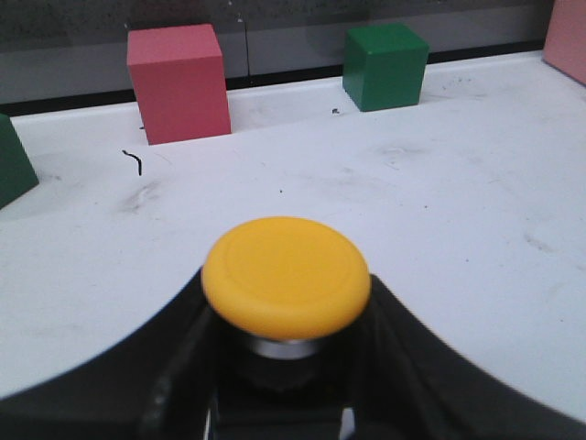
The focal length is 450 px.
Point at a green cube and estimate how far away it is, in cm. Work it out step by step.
Position in the image: (385, 60)
Edge pixels: (385, 25), (385, 107)
Size in pixels = 107 − 25 = 82 px
Real size ≈ 6.5 cm
Depth = focal length × real size ÷ size in pixels = 450 × 6.5 ÷ 82 = 35.7 cm
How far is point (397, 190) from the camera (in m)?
0.280
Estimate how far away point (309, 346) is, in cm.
9.9
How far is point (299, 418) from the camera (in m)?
0.111
